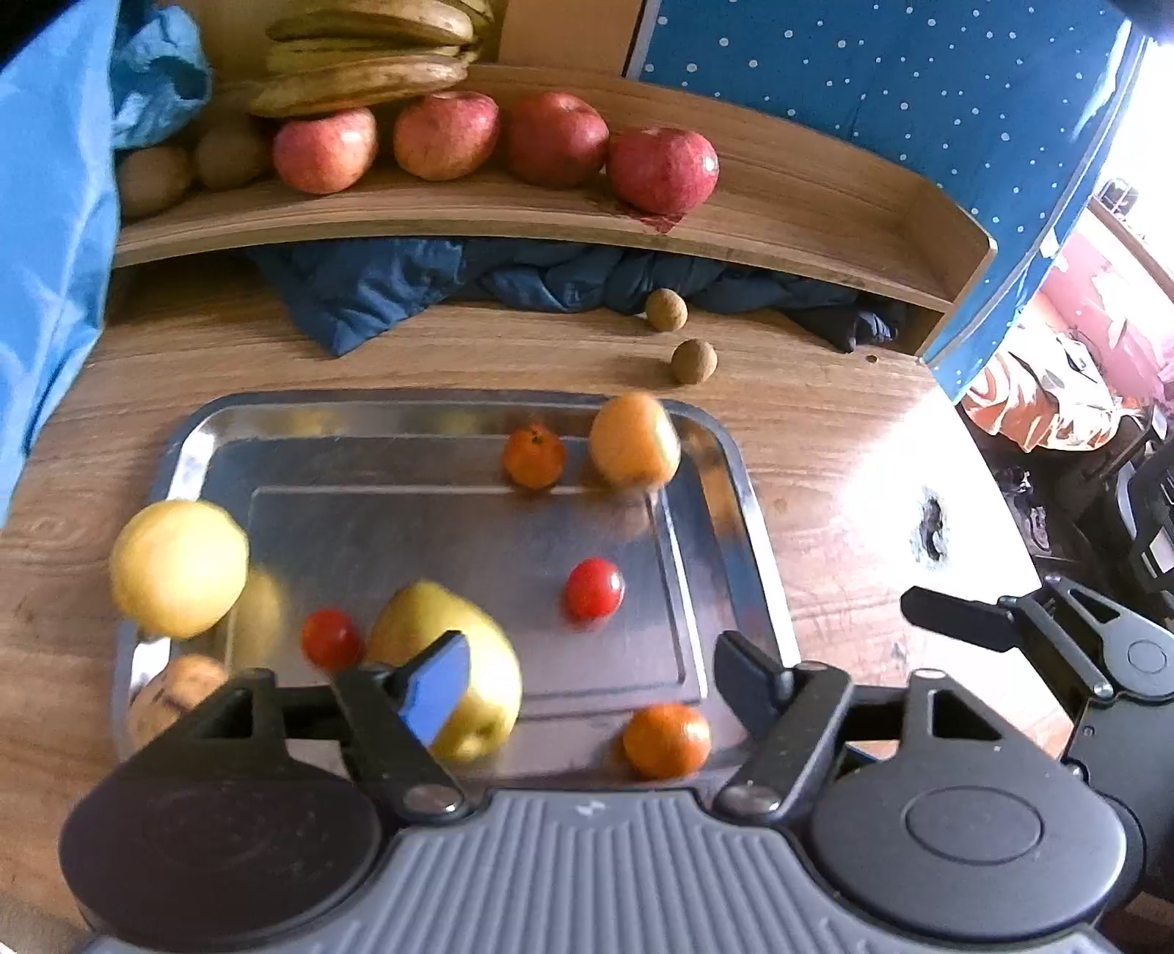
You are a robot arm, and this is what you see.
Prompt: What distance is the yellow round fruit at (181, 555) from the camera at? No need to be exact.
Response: Maybe 16 cm.

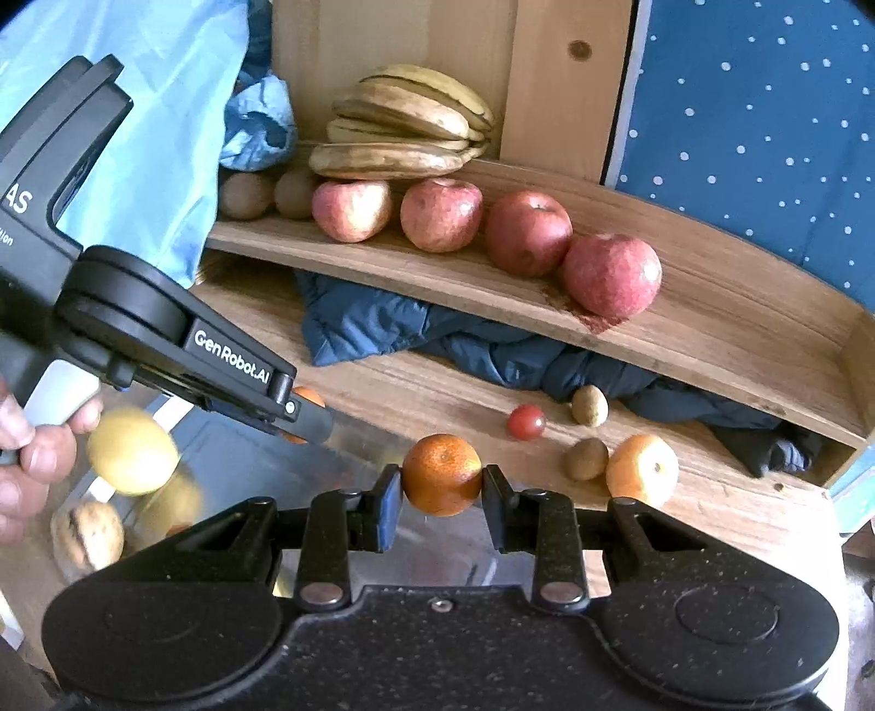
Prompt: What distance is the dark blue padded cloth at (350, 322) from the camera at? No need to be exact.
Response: Maybe 30 cm.

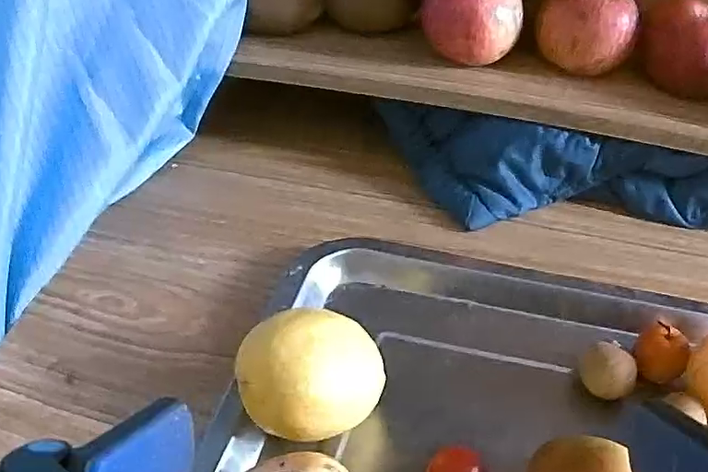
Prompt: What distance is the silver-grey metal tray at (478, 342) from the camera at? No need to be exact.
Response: Maybe 33 cm.

